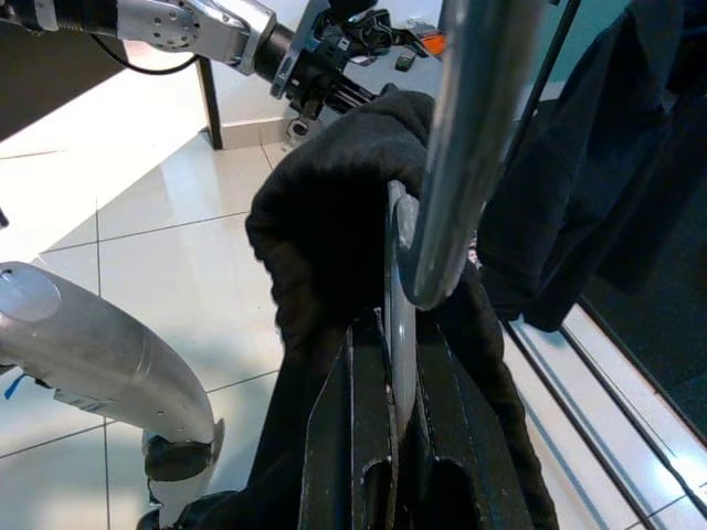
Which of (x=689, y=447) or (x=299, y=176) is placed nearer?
(x=299, y=176)

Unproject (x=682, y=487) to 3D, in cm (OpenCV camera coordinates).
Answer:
(64.0, 43.9, 87.0)

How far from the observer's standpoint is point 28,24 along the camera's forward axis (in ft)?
1.086

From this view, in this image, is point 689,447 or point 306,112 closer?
point 306,112

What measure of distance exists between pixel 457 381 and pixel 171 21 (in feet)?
1.235

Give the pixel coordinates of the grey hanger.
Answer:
(471,131)

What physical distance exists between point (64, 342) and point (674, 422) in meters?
1.110

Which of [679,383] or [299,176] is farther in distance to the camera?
[679,383]

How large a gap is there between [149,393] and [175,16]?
35.0 cm

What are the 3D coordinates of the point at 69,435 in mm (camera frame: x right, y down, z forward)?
(-547, 339, 870)

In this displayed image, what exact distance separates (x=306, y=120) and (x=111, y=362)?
0.936 ft

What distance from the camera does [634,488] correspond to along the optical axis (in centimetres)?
86.5

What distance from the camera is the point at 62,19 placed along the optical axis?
1.088ft

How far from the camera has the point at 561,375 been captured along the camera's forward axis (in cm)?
98.5

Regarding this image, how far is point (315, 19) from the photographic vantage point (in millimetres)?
348

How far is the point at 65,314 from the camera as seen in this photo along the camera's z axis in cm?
38.5

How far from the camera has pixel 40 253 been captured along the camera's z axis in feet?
3.545

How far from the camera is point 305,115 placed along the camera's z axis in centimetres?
38.1
